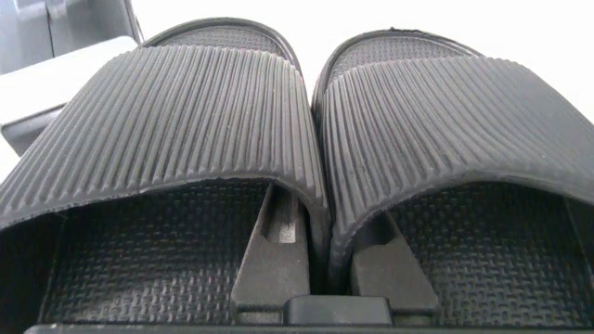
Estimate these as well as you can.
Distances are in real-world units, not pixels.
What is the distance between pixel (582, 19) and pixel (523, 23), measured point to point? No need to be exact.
Around 6 cm.
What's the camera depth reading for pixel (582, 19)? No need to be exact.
Around 32 cm.
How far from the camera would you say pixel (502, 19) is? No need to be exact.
Around 34 cm.
